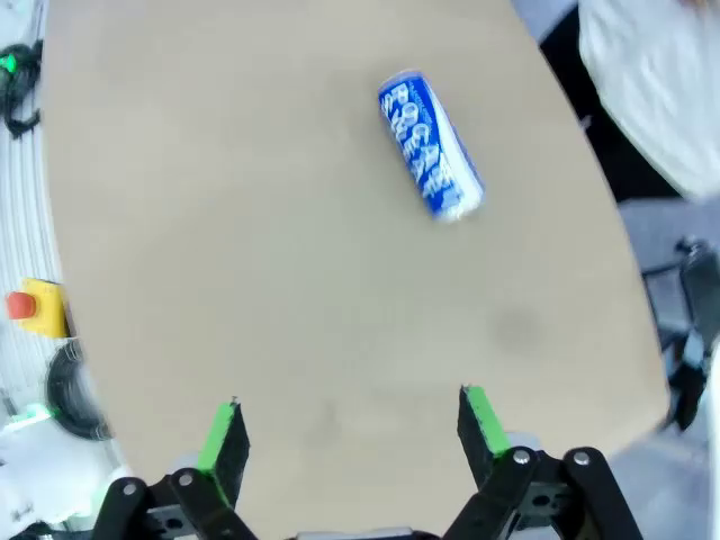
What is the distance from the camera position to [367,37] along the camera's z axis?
1.237 feet

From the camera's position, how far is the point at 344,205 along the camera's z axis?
1.195 feet

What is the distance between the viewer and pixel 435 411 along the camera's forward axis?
1.171ft

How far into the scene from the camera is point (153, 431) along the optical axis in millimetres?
340

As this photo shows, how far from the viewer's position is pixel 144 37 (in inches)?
14.25

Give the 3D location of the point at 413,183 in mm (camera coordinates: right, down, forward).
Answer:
(50, -88, 369)

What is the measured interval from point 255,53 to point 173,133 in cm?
11.9

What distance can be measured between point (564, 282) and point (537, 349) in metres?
0.07

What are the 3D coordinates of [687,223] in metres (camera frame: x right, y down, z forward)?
(1.426, -0.239, 1.336)

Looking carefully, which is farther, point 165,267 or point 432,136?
point 165,267

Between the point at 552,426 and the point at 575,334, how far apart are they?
97mm

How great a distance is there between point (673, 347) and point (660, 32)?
2.828 feet

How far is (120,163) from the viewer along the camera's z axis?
0.35m

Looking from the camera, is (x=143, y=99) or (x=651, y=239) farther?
(x=651, y=239)

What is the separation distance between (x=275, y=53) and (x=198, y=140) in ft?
0.40

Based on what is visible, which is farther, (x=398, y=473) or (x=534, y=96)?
(x=534, y=96)

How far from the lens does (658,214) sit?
4.349 ft

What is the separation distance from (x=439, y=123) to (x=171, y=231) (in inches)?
10.30

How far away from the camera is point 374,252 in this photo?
0.36 m

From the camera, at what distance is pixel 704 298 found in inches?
35.61

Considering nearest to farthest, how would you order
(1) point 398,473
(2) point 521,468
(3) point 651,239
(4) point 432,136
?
(2) point 521,468 → (4) point 432,136 → (1) point 398,473 → (3) point 651,239

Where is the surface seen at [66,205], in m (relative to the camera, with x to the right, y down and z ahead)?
(-0.312, -0.078, 0.347)

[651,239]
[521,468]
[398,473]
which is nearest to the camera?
[521,468]
